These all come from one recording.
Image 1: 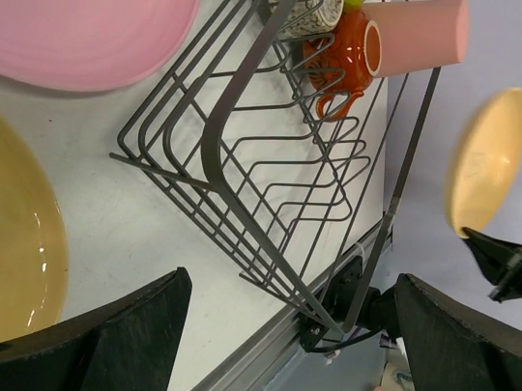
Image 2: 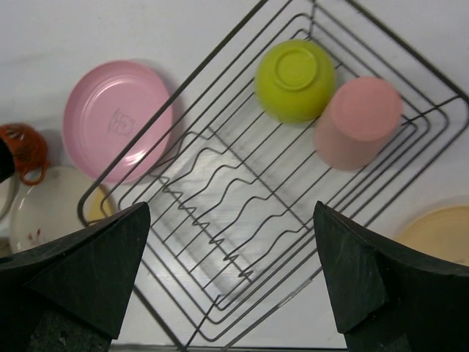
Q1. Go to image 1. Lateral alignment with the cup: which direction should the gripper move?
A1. right

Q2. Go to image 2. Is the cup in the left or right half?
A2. left

